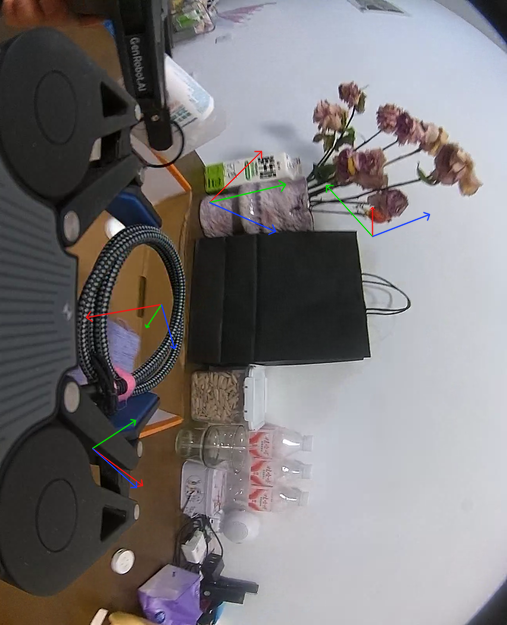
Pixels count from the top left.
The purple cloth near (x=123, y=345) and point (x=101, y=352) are 0.254 m apart.
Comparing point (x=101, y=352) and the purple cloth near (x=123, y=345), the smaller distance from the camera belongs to point (x=101, y=352).
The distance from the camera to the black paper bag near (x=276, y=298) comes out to 0.523 m.
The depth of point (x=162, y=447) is 0.429 m.
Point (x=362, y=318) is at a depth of 0.467 m.
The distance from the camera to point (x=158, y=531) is 0.375 m.
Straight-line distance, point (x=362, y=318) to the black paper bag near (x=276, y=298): 0.161 m.
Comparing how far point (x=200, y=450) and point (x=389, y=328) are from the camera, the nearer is point (x=200, y=450).
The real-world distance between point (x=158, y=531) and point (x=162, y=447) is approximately 0.157 m.
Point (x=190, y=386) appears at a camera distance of 0.540 m.
